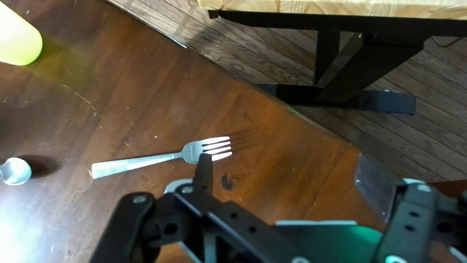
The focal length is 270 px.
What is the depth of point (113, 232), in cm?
9.0
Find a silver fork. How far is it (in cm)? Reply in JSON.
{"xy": [213, 146], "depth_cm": 33.5}
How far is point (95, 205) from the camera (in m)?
0.348
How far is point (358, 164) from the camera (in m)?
0.160
